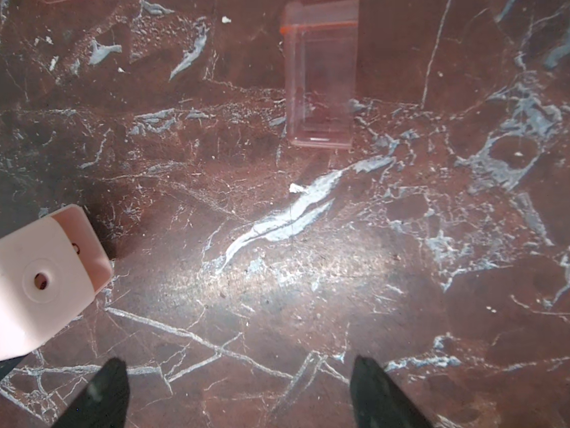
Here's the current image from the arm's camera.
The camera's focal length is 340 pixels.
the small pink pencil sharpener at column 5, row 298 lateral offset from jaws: 11.1 centimetres to the left
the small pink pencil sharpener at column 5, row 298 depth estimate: 16.1 centimetres
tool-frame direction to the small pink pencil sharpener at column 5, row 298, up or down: down
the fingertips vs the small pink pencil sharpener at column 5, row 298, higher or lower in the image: lower
